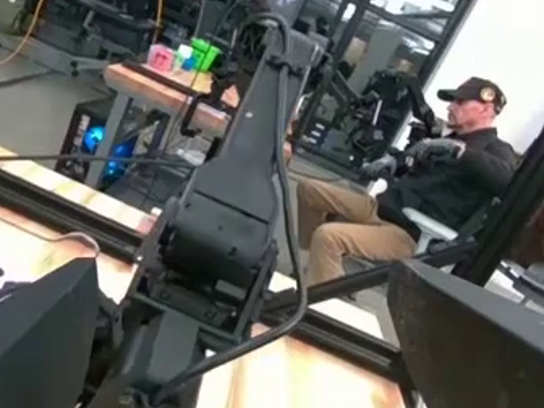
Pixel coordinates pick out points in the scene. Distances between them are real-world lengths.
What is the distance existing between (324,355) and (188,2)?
162.48 inches

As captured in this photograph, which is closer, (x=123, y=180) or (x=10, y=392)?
(x=10, y=392)

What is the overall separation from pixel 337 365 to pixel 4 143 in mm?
2677

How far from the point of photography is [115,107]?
2.01 metres

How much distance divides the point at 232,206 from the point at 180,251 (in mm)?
46

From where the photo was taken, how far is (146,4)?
4136 millimetres

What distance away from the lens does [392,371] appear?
0.80 meters

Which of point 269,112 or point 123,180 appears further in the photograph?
point 123,180

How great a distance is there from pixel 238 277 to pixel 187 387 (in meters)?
0.07

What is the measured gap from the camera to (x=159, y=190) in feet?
9.17

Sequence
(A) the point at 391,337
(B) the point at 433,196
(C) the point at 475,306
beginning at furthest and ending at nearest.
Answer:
(B) the point at 433,196 → (A) the point at 391,337 → (C) the point at 475,306

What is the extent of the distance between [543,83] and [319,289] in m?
3.86

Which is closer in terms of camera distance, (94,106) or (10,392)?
(10,392)

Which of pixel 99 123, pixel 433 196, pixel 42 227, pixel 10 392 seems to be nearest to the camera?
pixel 10 392

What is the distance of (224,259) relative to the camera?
326mm

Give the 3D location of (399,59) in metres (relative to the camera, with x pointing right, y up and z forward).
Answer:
(0.959, 1.118, 4.178)

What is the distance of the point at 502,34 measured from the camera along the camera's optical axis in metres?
3.99

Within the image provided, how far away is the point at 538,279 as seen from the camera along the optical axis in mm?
3301

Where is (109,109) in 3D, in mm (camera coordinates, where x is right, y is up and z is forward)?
(-840, 487, 2606)

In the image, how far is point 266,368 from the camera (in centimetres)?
68.2

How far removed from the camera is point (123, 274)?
71.6 cm

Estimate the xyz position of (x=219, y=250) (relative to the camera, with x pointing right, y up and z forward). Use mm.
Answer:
(-34, -29, 325)

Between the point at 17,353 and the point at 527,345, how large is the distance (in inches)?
2.63
